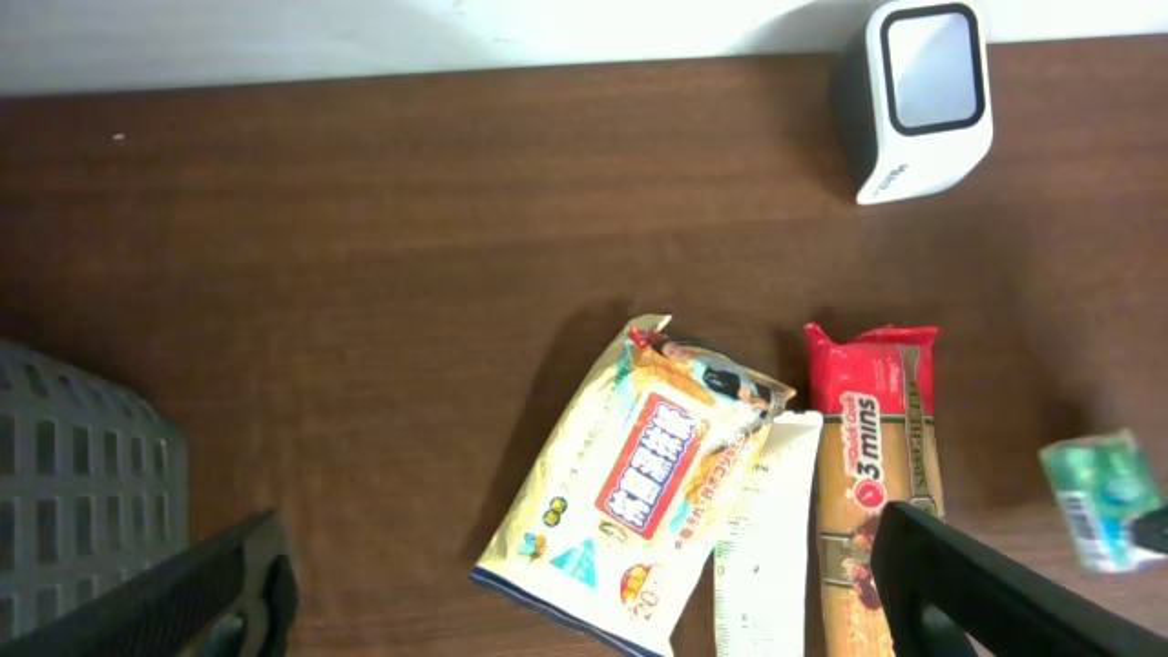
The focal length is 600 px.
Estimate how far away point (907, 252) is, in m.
0.46
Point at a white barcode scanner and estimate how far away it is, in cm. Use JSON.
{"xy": [909, 81], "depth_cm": 41.0}
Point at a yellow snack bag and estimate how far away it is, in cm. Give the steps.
Position in the image: (603, 544)
Opposite edges: (550, 439), (723, 521)
Size in pixels = sqrt((723 - 550)**2 + (521 - 439)**2) = 191 px
True size ~ 11.9 cm
Distance = focal length * true size / size in pixels = 600 * 11.9 / 191 = 37.4 cm
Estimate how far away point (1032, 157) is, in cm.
48.9
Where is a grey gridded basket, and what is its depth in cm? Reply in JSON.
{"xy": [92, 448], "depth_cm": 30.0}
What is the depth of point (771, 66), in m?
0.49
